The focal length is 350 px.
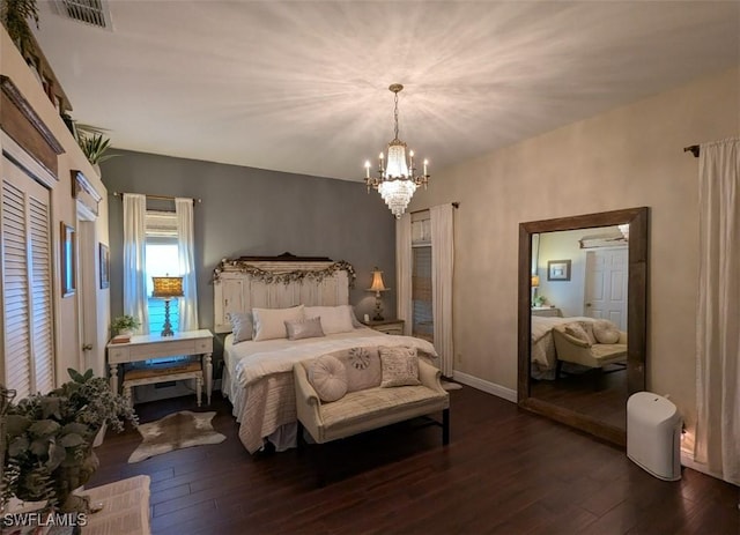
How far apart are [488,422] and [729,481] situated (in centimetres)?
165

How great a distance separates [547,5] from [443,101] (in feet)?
3.57

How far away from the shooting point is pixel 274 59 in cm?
223

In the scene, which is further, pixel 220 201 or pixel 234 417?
pixel 220 201

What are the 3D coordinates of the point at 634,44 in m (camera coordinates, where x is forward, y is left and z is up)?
(2.13, -1.59, 1.34)

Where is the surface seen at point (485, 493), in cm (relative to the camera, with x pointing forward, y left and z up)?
(236, -77, -151)

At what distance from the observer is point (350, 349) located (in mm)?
3109

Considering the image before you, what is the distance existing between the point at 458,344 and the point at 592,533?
2.73m

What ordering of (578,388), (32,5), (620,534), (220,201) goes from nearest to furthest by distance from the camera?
(32,5) → (620,534) → (578,388) → (220,201)

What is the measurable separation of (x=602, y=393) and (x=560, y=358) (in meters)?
0.50

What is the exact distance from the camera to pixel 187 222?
4.18 m

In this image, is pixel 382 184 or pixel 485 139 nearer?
pixel 382 184

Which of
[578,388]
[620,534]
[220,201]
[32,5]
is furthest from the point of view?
[220,201]

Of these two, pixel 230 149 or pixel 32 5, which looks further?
pixel 230 149

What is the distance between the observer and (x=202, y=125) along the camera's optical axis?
10.6 ft

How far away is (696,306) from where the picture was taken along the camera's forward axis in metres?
2.59

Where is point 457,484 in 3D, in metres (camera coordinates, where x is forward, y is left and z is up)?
(2.46, -0.61, -1.51)

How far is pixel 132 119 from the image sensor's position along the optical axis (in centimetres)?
310

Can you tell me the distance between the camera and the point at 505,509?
7.27ft

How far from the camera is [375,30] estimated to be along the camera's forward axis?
6.52 feet

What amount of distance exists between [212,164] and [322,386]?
3182 millimetres

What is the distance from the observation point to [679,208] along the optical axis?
269 cm

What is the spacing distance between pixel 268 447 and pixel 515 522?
1930 millimetres
